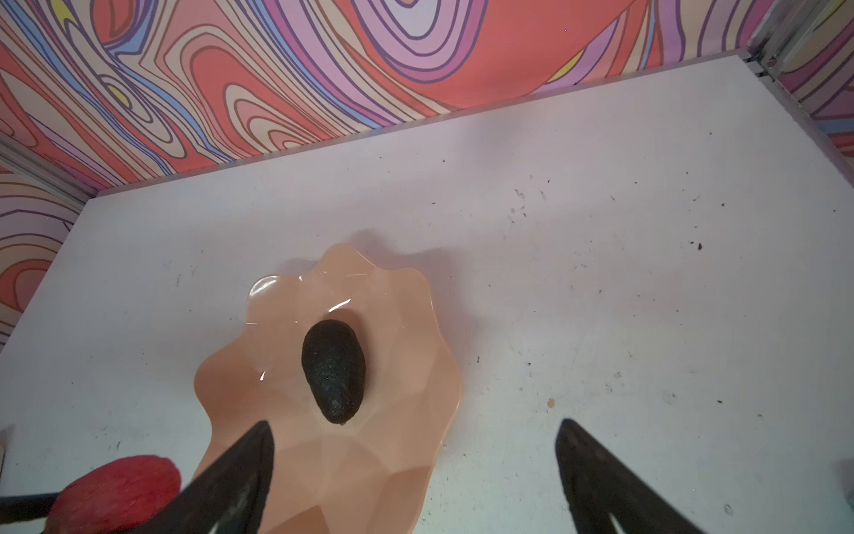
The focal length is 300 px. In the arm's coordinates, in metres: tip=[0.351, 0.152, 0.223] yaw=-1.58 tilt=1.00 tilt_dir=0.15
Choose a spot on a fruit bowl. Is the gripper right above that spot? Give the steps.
Fruit bowl: at (351, 471)
Where the gripper would land: (465, 442)
Offset right in the image ≈ -0.103 m
Offset up in the image ≈ -0.021 m
Image right, in the arm's axes = (cos(yaw), sin(yaw)) = (cos(-1.58), sin(-1.58)) = (-0.009, -1.000)
Image up, in the arm's axes = (-sin(yaw), cos(yaw)) = (1.000, -0.009)
Move = offset right × image right + offset up × image up = -0.103 × (-0.009, -1.000) + (-0.021) × (1.000, -0.009) = (-0.020, 0.103) m
New position = tip + move = (0.351, 0.152) + (-0.020, 0.103) = (0.331, 0.255) m
Distance to move = √((-0.020)² + 0.103²) = 0.105 m
Lined up (within 0.02 m)? 0.105 ≥ 0.02, so no
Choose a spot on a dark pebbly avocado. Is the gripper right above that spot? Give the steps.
Dark pebbly avocado: at (333, 357)
Where the gripper would land: (465, 442)
Offset right in the image ≈ -0.113 m
Offset up in the image ≈ 0.067 m
Image right, in the arm's axes = (cos(yaw), sin(yaw)) = (cos(-1.58), sin(-1.58)) = (-0.009, -1.000)
Image up, in the arm's axes = (-sin(yaw), cos(yaw)) = (1.000, -0.009)
Move = offset right × image right + offset up × image up = -0.113 × (-0.009, -1.000) + 0.067 × (1.000, -0.009) = (0.068, 0.112) m
New position = tip + move = (0.351, 0.152) + (0.068, 0.112) = (0.419, 0.264) m
Distance to move = √(0.068² + 0.112²) = 0.131 m
Lined up (within 0.02 m)? 0.131 ≥ 0.02, so no
